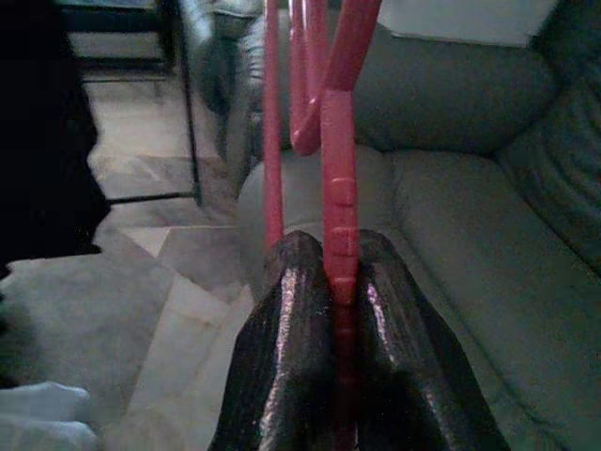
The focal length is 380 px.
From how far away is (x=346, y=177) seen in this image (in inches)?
3.01

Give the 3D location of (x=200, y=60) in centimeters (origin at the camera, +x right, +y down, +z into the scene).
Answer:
(-20.8, -32.8, 78.5)

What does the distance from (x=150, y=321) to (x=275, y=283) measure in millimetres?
849

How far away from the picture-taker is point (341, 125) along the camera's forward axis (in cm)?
7.9

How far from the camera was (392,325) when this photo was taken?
62 millimetres

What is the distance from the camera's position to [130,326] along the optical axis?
2.675 feet

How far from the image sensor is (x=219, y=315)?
84.8cm

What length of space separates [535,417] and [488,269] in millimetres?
178

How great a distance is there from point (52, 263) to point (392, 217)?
31.38 inches

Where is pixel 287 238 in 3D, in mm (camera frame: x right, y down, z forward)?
(-3, 4, 80)

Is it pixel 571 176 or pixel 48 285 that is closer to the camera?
pixel 571 176

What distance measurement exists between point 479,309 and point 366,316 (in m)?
0.455

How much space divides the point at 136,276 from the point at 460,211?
0.711 metres

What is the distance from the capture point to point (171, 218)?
3.290 feet

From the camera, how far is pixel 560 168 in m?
0.601

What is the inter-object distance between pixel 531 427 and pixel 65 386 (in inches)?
30.15

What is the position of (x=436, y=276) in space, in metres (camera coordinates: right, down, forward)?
(0.172, 0.072, 0.492)

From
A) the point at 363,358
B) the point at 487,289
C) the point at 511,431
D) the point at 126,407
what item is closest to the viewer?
the point at 363,358

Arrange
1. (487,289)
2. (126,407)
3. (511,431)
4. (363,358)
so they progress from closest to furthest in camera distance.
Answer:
1. (363,358)
2. (511,431)
3. (487,289)
4. (126,407)

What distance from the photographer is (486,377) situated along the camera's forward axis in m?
0.409

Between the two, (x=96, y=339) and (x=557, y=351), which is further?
(x=96, y=339)

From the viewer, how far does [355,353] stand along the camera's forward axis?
0.231 feet

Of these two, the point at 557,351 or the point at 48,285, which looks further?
the point at 48,285
